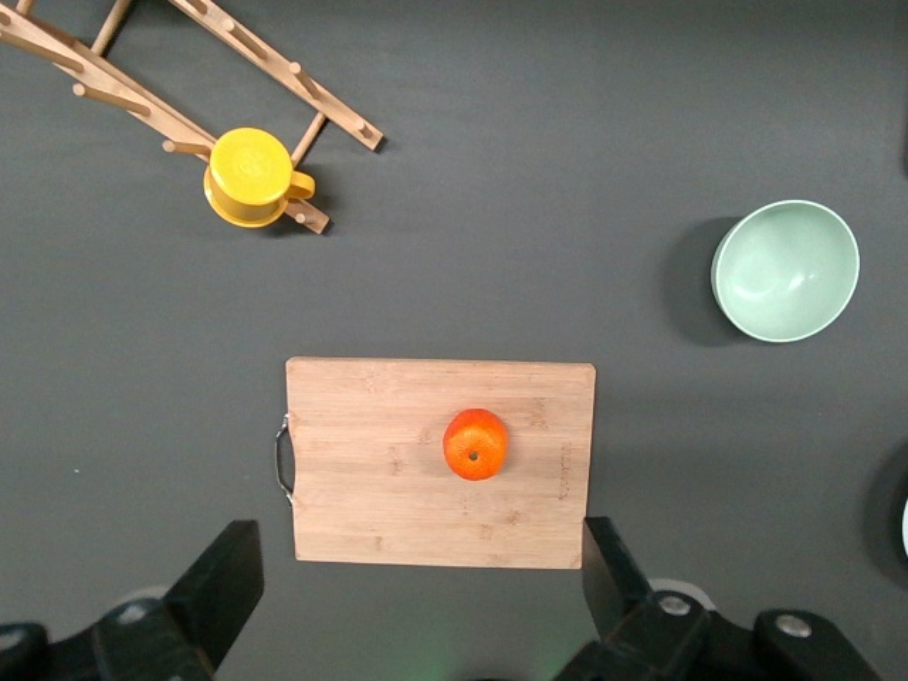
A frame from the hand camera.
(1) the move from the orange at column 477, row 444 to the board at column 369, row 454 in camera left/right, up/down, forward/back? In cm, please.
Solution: 11.8 to the left, then 2.3 down, then 6.9 forward
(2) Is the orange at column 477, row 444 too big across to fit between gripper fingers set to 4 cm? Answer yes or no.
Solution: Yes.
